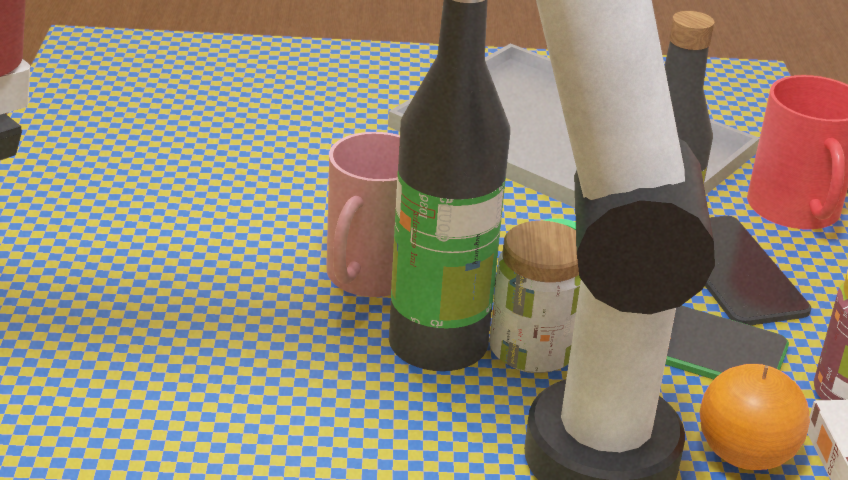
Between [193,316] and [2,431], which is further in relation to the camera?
[193,316]

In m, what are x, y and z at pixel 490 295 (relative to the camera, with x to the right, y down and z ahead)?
(0.049, 0.040, 1.032)

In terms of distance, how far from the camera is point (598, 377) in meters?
0.900

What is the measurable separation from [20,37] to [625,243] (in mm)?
372

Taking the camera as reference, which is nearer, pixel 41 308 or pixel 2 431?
pixel 2 431

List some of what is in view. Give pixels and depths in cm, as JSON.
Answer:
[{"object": "mug", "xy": [802, 153], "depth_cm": 119.7}, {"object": "jar", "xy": [536, 297], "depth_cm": 100.3}]

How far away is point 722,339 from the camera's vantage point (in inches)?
42.62

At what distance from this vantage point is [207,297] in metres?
1.103

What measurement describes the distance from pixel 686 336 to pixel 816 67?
2.134 metres

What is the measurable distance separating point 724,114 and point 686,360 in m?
0.421

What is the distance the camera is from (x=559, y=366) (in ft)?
3.423

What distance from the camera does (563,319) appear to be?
1.018 meters

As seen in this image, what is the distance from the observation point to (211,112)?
1.349 m

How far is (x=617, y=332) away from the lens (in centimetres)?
87.6

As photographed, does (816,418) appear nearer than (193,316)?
Yes

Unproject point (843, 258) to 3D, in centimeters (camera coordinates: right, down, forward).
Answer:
(35.6, 1.6, 120.1)

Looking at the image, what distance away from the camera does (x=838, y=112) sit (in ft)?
4.094

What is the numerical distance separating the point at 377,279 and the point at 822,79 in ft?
1.456
